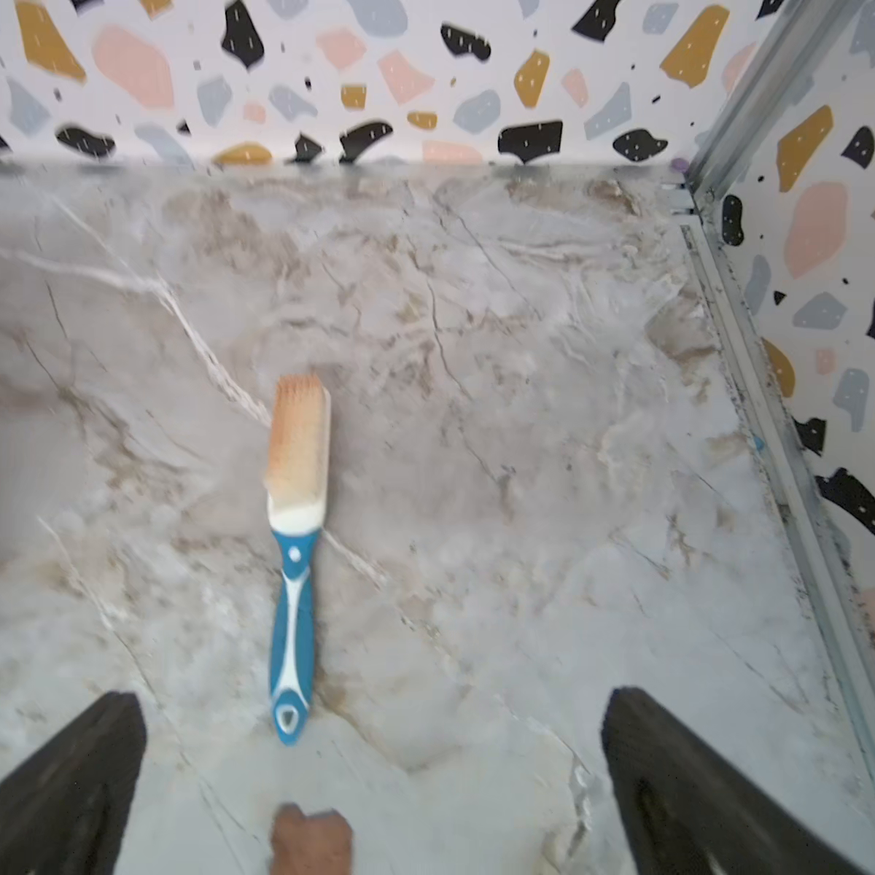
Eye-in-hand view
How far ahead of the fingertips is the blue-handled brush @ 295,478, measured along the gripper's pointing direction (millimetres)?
177
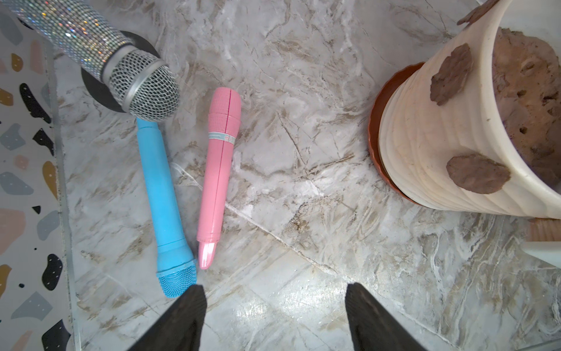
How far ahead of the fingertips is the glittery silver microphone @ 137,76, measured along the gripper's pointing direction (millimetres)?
102
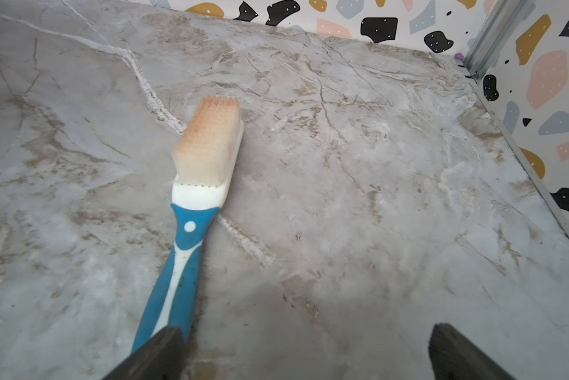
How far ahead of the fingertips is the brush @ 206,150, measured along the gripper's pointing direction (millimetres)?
93
